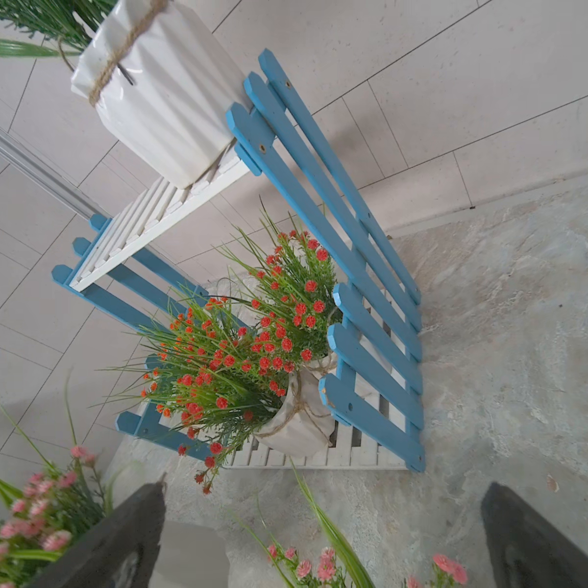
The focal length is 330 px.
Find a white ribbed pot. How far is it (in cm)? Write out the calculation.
Position in the image: (162, 111)
Endpoints: (118, 139), (209, 30)
Size in pixels = sqrt((209 - 118)^2 + (139 - 30)^2) = 142 px
Real size: about 8.7 cm
Depth = focal length * real size / size in pixels = 330 * 8.7 / 142 = 20.2 cm
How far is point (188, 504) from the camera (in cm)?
49.0
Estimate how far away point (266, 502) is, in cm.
41.1
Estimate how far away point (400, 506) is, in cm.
31.6
